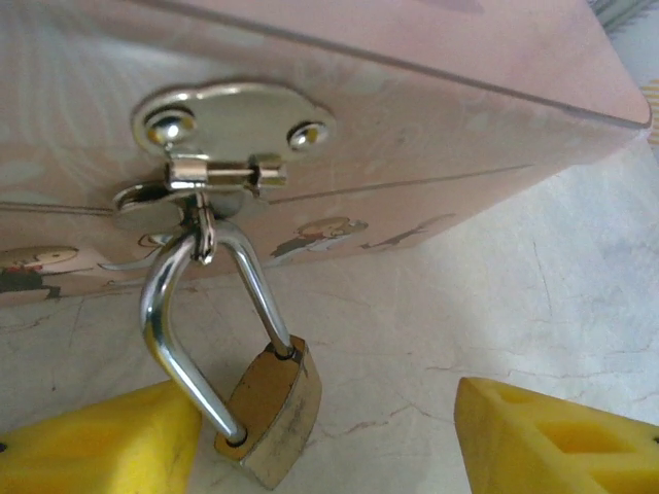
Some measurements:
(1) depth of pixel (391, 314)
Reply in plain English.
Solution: Looking through the camera, pixel (391, 314) is about 148 mm away.
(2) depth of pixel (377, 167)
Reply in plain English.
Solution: Looking through the camera, pixel (377, 167) is about 73 mm away.
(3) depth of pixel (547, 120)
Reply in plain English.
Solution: Looking through the camera, pixel (547, 120) is about 76 mm away.
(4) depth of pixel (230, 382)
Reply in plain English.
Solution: Looking through the camera, pixel (230, 382) is about 108 mm away.
